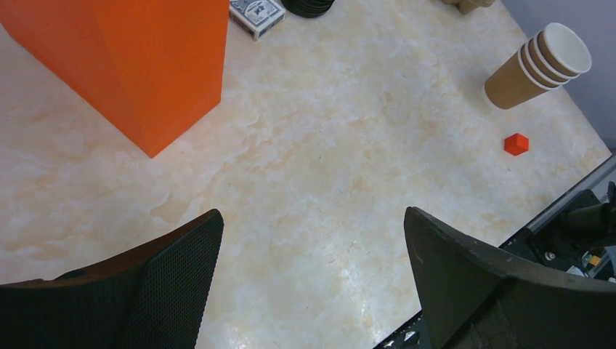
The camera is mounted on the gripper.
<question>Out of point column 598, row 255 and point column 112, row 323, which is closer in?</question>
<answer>That would be point column 112, row 323.</answer>
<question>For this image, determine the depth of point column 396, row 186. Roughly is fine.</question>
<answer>Its depth is about 17 inches.</answer>
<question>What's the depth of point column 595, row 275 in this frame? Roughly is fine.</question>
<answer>20 inches or so.</answer>
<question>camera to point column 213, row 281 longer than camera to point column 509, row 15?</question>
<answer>No</answer>
